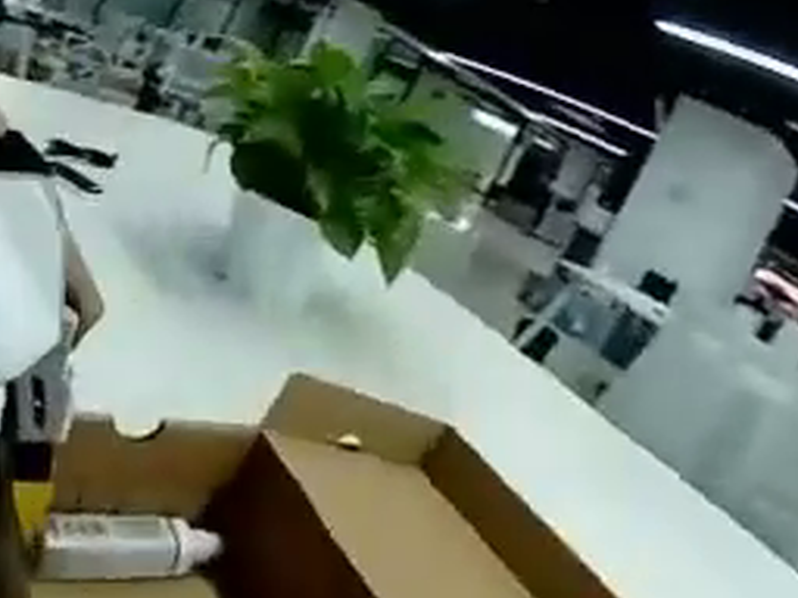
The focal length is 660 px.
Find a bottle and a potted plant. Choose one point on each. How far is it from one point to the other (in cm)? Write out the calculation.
Bottle: at (91, 546), depth: about 29.9 cm
Potted plant: at (335, 160), depth: about 73.7 cm
Difference across the image: about 32.6 cm
Depth difference = 73.7 - 29.9 = 43.8 cm
Straight-line distance = sqrt(difference across the image^2 + depth difference^2) = sqrt(32.6^2 + 43.8^2) = 54.6 cm
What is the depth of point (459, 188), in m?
0.793
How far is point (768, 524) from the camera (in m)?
0.927
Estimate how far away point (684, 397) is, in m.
1.081
